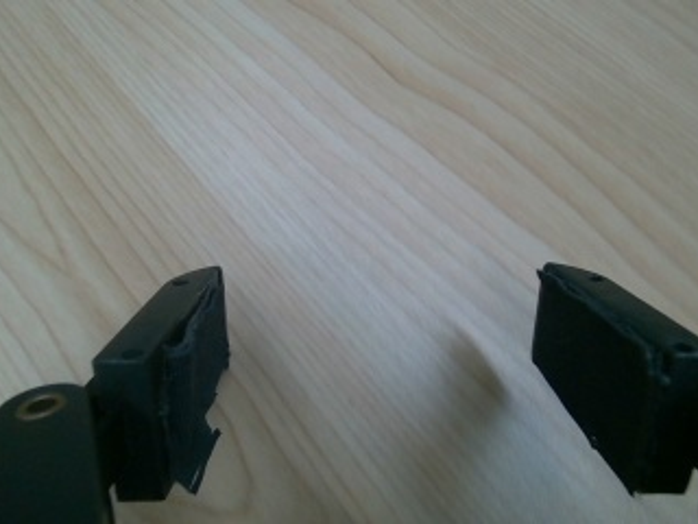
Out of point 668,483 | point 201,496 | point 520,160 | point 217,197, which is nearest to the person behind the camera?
point 668,483

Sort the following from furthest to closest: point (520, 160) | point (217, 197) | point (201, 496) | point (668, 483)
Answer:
point (520, 160), point (217, 197), point (201, 496), point (668, 483)

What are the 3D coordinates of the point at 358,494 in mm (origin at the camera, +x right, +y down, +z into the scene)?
(2, 48, 98)

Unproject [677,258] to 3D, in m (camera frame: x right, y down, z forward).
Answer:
(0.094, -0.001, 0.137)

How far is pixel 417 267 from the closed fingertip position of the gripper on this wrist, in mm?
15

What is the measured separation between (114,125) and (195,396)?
3.49 inches

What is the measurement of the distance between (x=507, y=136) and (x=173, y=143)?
98mm

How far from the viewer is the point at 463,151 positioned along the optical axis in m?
0.141

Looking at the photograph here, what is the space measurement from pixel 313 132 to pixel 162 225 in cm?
4.9

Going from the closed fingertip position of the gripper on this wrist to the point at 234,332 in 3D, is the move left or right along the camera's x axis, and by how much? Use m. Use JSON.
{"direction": "left", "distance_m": 0.033}

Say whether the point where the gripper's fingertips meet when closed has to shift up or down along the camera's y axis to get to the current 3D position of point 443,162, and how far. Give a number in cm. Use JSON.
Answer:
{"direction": "up", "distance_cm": 3.5}

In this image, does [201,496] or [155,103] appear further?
[155,103]

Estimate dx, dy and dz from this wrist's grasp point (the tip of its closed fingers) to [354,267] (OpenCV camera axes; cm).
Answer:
(-0.6, -0.5, 0.7)

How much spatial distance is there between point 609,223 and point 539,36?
0.077m

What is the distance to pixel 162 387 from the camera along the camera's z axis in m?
0.063

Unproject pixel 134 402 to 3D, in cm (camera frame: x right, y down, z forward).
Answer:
(-2.8, 1.8, 6.1)

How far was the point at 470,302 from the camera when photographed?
12.1cm

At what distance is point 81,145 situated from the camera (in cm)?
12.2

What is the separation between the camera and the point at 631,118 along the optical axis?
158 mm

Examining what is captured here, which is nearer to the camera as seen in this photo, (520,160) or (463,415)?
(463,415)

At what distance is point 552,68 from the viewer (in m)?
0.163

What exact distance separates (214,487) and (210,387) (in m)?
0.030

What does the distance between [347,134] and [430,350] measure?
6.5cm

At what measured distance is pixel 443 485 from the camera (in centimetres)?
10.2

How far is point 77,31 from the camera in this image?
137 millimetres

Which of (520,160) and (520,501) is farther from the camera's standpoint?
(520,160)

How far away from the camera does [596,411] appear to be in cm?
7.6
